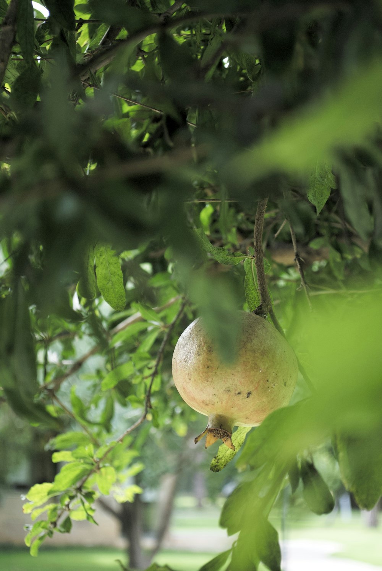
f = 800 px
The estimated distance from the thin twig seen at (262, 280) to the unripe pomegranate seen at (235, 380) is 0.080 m.
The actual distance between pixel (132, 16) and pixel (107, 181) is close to 0.147 m.
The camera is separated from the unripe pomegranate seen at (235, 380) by 0.537 m.
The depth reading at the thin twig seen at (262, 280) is 0.576 m.
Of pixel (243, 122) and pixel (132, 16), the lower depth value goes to pixel (243, 122).
